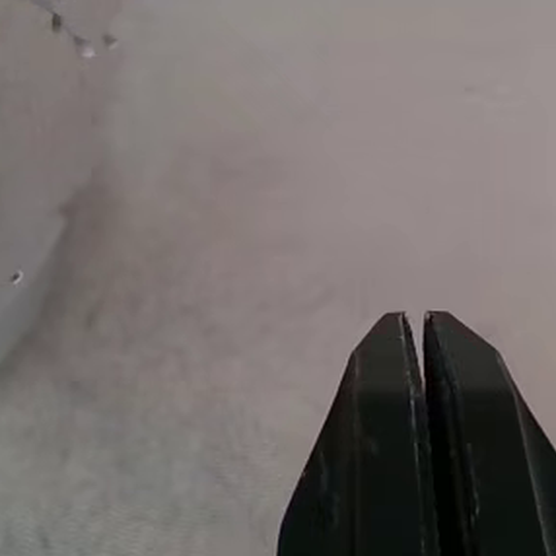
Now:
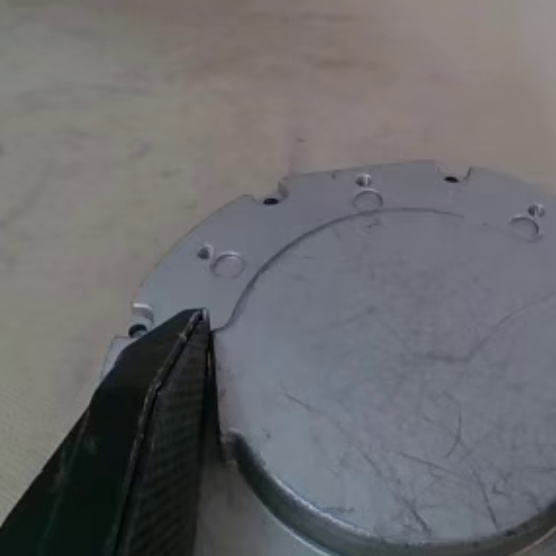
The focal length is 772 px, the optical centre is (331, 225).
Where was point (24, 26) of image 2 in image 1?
out of view
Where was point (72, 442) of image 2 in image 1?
on the gripper
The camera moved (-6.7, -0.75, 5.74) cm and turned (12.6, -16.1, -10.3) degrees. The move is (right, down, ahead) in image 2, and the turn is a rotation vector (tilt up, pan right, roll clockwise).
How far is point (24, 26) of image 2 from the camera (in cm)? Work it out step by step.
In image 1: out of view, so can't triangulate
Depth ~ 20.6 cm
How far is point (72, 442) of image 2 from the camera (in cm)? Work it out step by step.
In image 1: it moves with the camera, so can't triangulate
Depth ~ 7.4 cm
